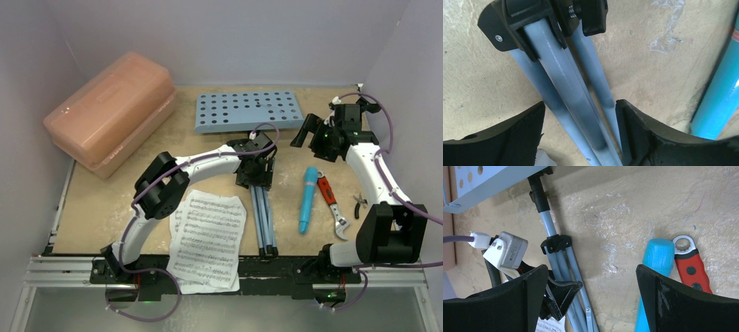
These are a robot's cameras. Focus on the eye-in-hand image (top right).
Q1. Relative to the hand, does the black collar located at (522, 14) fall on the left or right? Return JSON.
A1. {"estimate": "left"}

